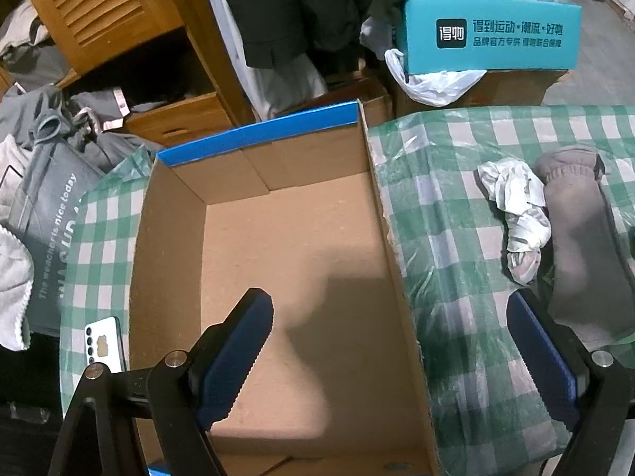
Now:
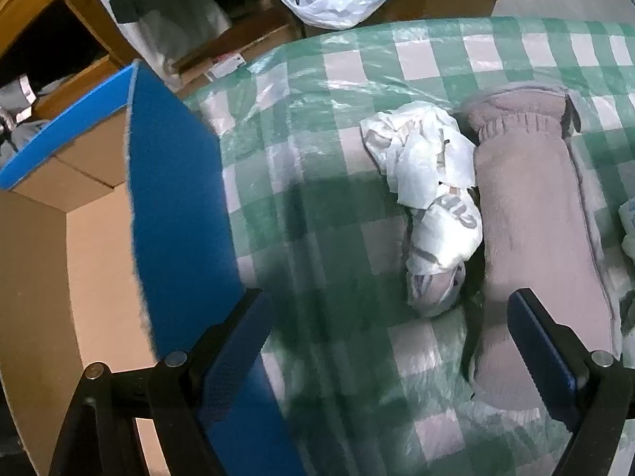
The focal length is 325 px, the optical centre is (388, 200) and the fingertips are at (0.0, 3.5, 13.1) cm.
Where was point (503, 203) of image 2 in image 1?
[562, 217]
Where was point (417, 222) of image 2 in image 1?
[513, 225]
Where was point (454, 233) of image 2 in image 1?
[536, 228]
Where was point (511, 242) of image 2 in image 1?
[568, 242]
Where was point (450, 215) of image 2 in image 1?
[534, 219]
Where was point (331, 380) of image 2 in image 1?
[457, 326]
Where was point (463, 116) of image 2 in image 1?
[536, 167]
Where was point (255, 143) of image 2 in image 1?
[403, 173]
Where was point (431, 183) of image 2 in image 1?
[523, 201]
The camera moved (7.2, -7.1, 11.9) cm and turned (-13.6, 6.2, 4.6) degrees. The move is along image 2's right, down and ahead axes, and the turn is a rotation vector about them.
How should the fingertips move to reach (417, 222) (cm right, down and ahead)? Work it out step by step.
In image 1: (513, 225)
Lens distortion: small
Corrected for the turn = (513, 225) rotated by (13.6, -6.2, -4.6) degrees = (474, 139)
Disparity in y = 139 - 222 = -83 px
Pixels from centre = 139 - 200 = -61 px
Depth = (focal length * move down - pixels from centre * move ahead) / disparity = (325 * (-7.1) - (-61) * 11.9) / (-83) = (-2307.5 - (-725.9)) / (-83) = -1581.6 / (-83) = 19.1 cm
Right of the camera = (x - centre x) * depth / focal length = (417 - 388) * 19.1 / 325 = 1.7 cm
Down from the camera = (y - centre y) * depth / focal length = (222 - 200) * 19.1 / 325 = 1.3 cm
Offset = (right, down, depth) - fingertips = (1.7, 1.3, 19.1) - (0.0, 3.5, 13.1) = (1.7, -2.2, 6.0) cm
Is that point where the fingertips would close? no
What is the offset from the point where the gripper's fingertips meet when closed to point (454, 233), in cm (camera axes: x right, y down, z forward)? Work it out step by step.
In image 1: (536, 228)
Lens distortion: small
Corrected for the turn = (536, 228) rotated by (13.6, -6.2, -4.6) degrees = (495, 141)
Disparity in y = 141 - 233 = -92 px
Pixels from centre = 141 - 200 = -59 px
Depth = (focal length * move down - pixels from centre * move ahead) / disparity = (325 * (-7.1) - (-59) * 11.9) / (-92) = (-2307.5 - (-702.1)) / (-92) = -1605.4 / (-92) = 17.4 cm
Right of the camera = (x - centre x) * depth / focal length = (454 - 388) * 17.4 / 325 = 3.5 cm
Down from the camera = (y - centre y) * depth / focal length = (233 - 200) * 17.4 / 325 = 1.8 cm
Offset = (right, down, depth) - fingertips = (3.5, 1.8, 17.4) - (0.0, 3.5, 13.1) = (3.5, -1.7, 4.3) cm
Is that point where the fingertips would close? no
